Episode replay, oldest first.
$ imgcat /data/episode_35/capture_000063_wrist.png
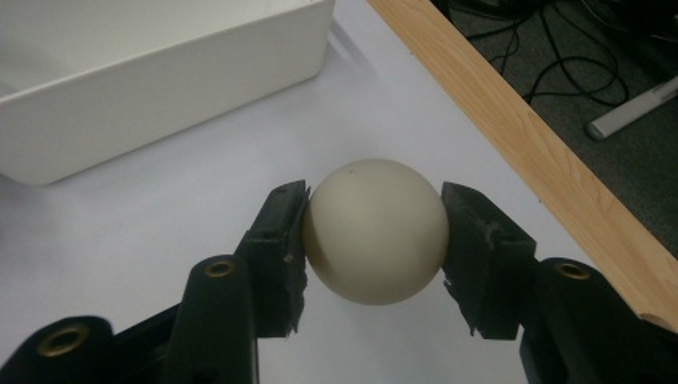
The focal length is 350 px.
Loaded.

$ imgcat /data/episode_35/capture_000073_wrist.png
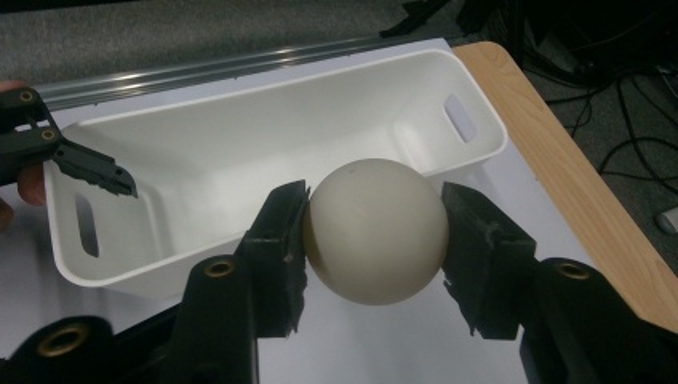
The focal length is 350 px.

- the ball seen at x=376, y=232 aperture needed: 3.6 cm.
